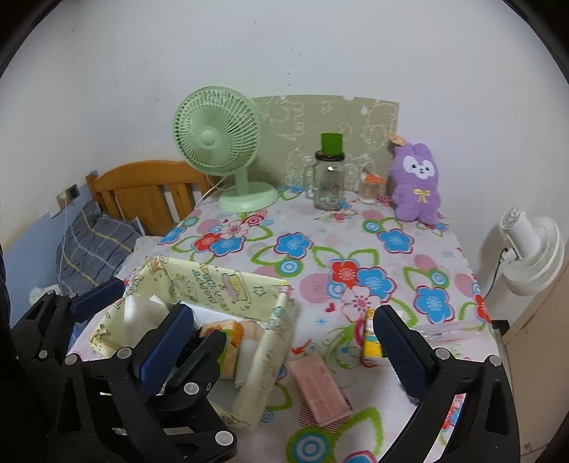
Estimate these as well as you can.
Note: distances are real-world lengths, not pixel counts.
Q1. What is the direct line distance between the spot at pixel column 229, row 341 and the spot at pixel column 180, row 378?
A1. 163 millimetres

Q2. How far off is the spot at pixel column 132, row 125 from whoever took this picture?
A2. 658 millimetres

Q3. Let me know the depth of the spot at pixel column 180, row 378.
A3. 77 millimetres

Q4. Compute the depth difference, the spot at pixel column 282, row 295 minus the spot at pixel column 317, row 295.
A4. -120 millimetres

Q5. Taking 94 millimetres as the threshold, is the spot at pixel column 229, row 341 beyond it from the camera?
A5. yes

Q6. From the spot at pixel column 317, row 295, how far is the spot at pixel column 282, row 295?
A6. 134 millimetres

